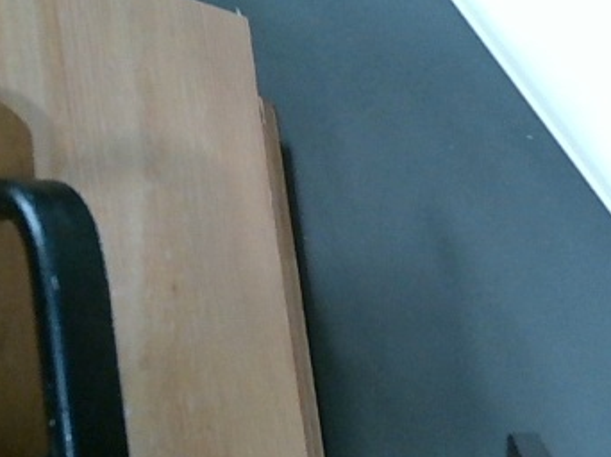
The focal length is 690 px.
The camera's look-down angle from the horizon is 54 deg.
